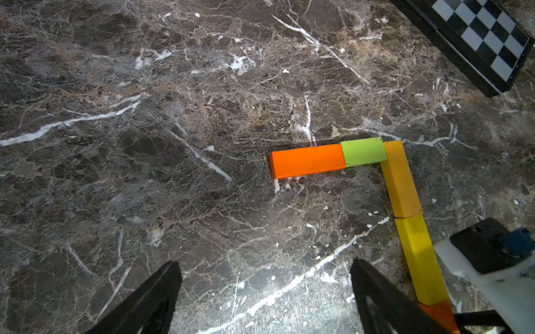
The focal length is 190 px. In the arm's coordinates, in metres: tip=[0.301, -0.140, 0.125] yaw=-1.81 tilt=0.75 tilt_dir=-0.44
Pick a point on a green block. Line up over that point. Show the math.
Green block: pixel (363, 151)
Spot straight below the gripper: (243, 240)
Gap right in the image ≈ 0.144 m
Gap up in the image ≈ 0.096 m
Image right, in the arm's axes = (cos(yaw), sin(yaw)) = (cos(-1.81), sin(-1.81)) = (-0.237, -0.972)
Image up, in the arm's axes = (-sin(yaw), cos(yaw)) = (0.972, -0.237)
Move = gap right × image right + gap up × image up = 0.144 × (-0.237, -0.972) + 0.096 × (0.972, -0.237) = (0.059, -0.163) m
Target = tip + move = (0.301, -0.140) + (0.059, -0.163) = (0.360, -0.303) m
Distance to move = √(0.059² + (-0.163)²) = 0.173 m
Lined up before moving (within 0.02 m)? 0.173 ≥ 0.02, so no
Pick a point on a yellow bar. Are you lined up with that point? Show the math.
Yellow bar: pixel (426, 275)
Spot straight below the gripper: (243, 240)
Gap right in the image ≈ 0.208 m
Gap up in the image ≈ -0.039 m
Image right, in the arm's axes = (cos(yaw), sin(yaw)) = (cos(-1.81), sin(-1.81)) = (-0.237, -0.972)
Image up, in the arm's axes = (-sin(yaw), cos(yaw)) = (0.972, -0.237)
Move = gap right × image right + gap up × image up = 0.208 × (-0.237, -0.972) + (-0.039) × (0.972, -0.237) = (-0.087, -0.193) m
Target = tip + move = (0.301, -0.140) + (-0.087, -0.193) = (0.214, -0.333) m
Distance to move = √((-0.087)² + (-0.193)²) = 0.212 m
Lined up (within 0.02 m)? 0.212 ≥ 0.02, so no
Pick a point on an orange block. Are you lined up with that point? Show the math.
Orange block: pixel (309, 160)
Spot straight below the gripper: (243, 240)
Gap right in the image ≈ 0.073 m
Gap up in the image ≈ 0.082 m
Image right, in the arm's axes = (cos(yaw), sin(yaw)) = (cos(-1.81), sin(-1.81)) = (-0.237, -0.972)
Image up, in the arm's axes = (-sin(yaw), cos(yaw)) = (0.972, -0.237)
Move = gap right × image right + gap up × image up = 0.073 × (-0.237, -0.972) + 0.082 × (0.972, -0.237) = (0.062, -0.090) m
Target = tip + move = (0.301, -0.140) + (0.062, -0.090) = (0.363, -0.230) m
Distance to move = √(0.062² + (-0.090)²) = 0.109 m
Lined up (within 0.02 m)? 0.109 ≥ 0.02, so no
